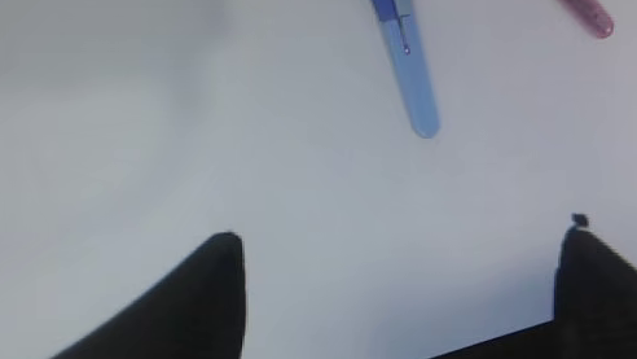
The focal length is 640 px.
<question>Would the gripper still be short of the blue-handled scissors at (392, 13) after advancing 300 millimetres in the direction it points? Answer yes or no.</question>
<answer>No.</answer>
